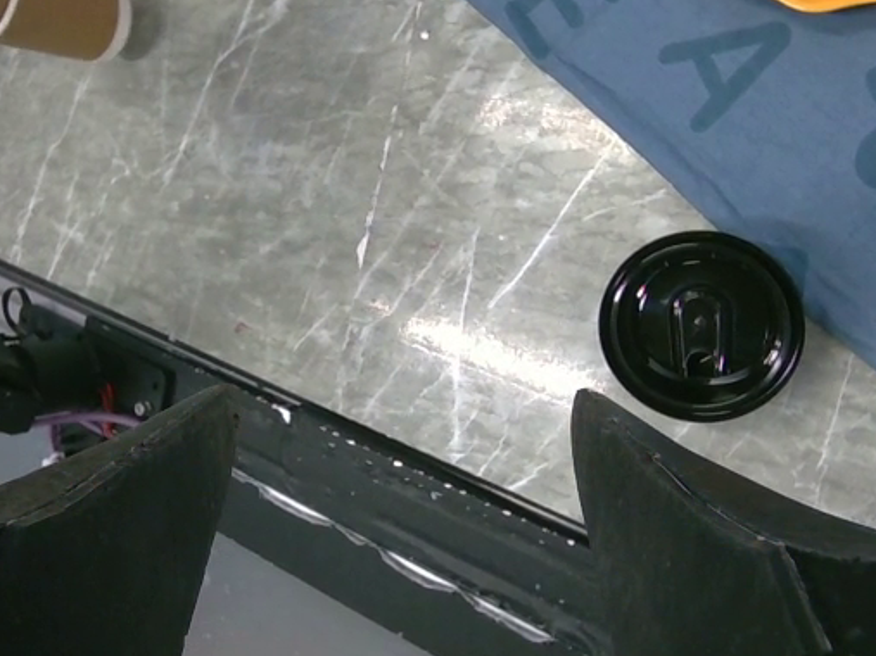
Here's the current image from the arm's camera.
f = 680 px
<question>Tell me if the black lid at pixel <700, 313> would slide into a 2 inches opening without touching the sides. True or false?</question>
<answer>false</answer>
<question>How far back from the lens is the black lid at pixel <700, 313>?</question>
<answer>In this image, the depth of the black lid at pixel <700, 313> is roughly 13.0 inches.</answer>
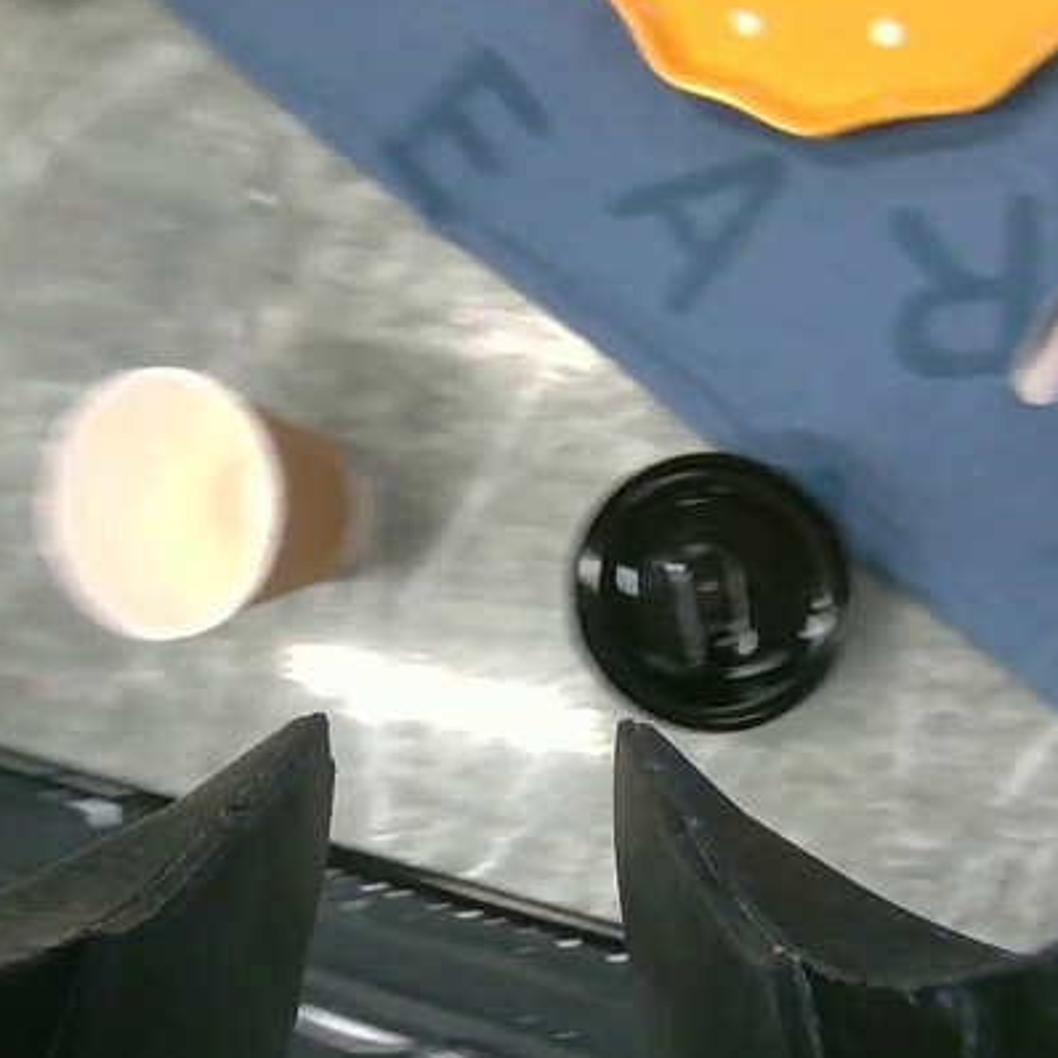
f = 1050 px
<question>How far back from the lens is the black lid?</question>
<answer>In this image, the depth of the black lid is roughly 13.7 inches.</answer>
